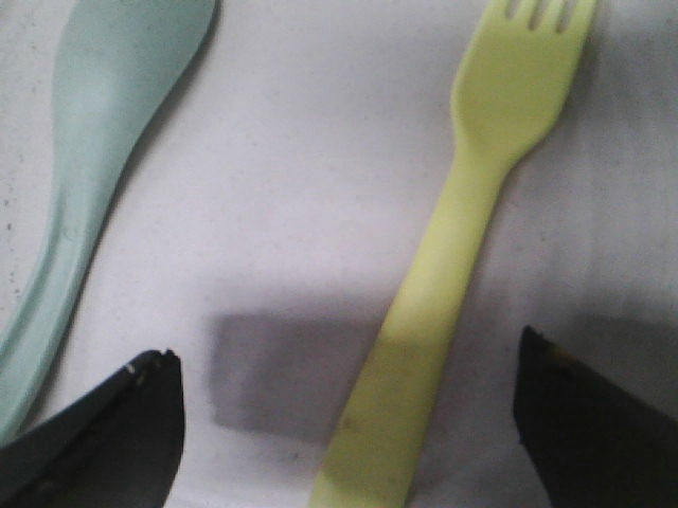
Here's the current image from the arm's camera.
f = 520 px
> Before grasping, in my camera's picture, do I need to go up or down to point straight at the pale yellow plastic fork near 519,66? Reply in plain English.
That's a move up.
> The pale yellow plastic fork near 519,66 — how far ahead of the fingertips along the approach axis? Reply in plain English.
32 mm from the fingertips.
> Relative to the hand, does the pale yellow plastic fork near 519,66 fall on the left or right? Reply in plain English.
I'm going with right.
